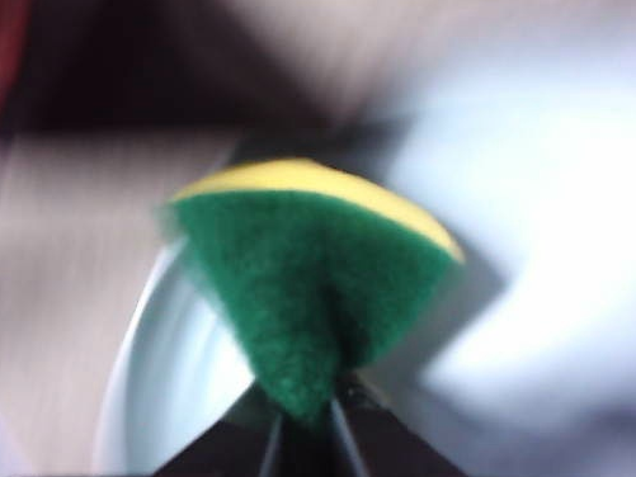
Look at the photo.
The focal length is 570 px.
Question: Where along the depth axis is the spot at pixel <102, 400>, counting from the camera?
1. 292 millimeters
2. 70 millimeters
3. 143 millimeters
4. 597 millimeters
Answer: 1

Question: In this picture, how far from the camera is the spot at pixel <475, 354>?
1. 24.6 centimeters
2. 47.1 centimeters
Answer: 1

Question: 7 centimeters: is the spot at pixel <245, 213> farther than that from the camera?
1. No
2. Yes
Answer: 2

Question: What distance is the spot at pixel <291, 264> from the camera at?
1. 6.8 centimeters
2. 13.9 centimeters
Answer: 2

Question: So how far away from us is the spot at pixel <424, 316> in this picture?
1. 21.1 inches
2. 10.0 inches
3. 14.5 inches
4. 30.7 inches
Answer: 2

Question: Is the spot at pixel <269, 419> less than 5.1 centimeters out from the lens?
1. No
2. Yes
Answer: 1

